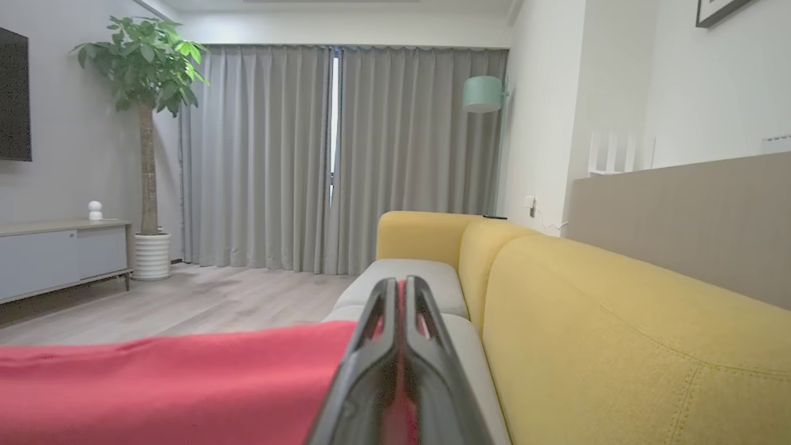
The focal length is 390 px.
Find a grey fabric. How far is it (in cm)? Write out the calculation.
Position in the image: (256, 130)
Endpoints: (182, 154), (327, 159)
Size in pixels = √((327 − 182)² + (159 − 154)²) = 145 px
Actual size ≈ 140.3 cm
Distance = focal length × actual size ÷ size in pixels = 390 × 140.3 ÷ 145 = 377.4 cm
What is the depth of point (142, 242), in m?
2.92
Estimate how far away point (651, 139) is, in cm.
142.0
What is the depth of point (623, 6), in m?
1.42
